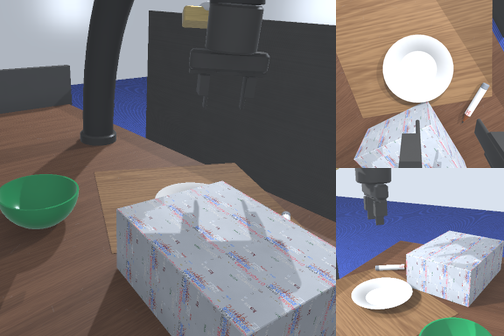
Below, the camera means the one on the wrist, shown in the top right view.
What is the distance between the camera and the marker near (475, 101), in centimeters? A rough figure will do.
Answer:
about 32cm
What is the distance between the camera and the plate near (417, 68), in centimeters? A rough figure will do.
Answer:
about 30cm
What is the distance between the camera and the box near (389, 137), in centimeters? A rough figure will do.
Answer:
about 28cm
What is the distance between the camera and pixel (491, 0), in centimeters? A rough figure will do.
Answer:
about 26cm
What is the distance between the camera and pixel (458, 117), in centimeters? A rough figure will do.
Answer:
about 35cm
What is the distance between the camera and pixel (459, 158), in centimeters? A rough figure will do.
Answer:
about 36cm
